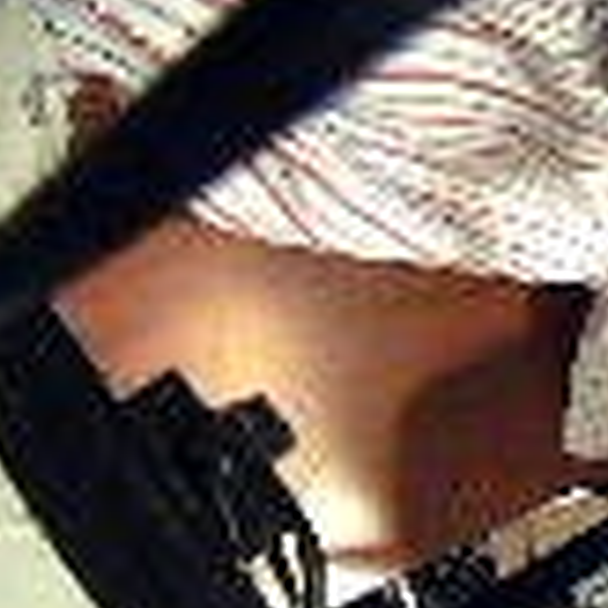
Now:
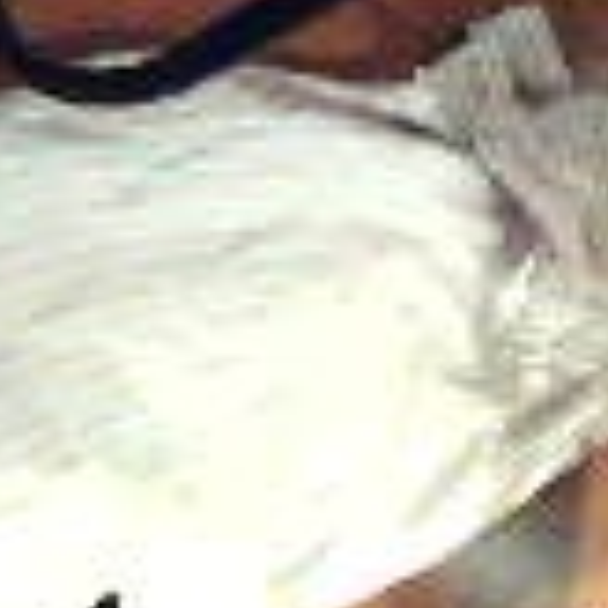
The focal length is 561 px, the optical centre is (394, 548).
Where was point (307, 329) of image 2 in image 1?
out of view
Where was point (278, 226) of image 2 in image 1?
out of view
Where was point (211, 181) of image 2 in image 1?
out of view
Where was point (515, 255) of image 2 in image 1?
out of view
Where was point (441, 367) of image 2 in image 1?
out of view
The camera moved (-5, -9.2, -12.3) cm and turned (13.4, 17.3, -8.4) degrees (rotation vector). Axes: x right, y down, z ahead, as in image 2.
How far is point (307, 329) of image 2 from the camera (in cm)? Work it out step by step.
Same point in image 1: out of view, so can't triangulate
Depth by eye ≈ 19.4 cm
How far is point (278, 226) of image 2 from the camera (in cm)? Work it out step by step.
Same point in image 1: out of view, so can't triangulate
Depth by eye ≈ 17.1 cm
